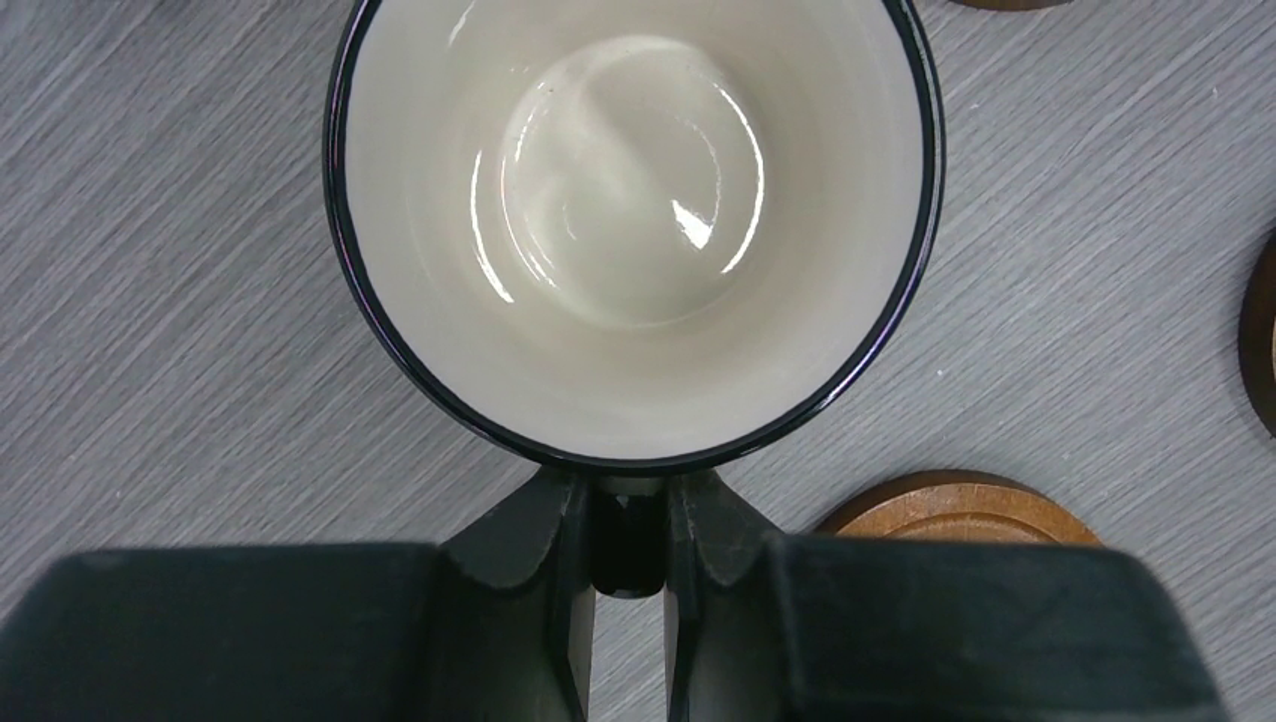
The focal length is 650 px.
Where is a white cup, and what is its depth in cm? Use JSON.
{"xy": [635, 173], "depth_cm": 10.5}
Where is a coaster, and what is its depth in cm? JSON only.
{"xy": [936, 504], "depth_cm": 19.7}
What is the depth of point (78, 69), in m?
0.20
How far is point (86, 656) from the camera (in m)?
0.03
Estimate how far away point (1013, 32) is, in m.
0.18
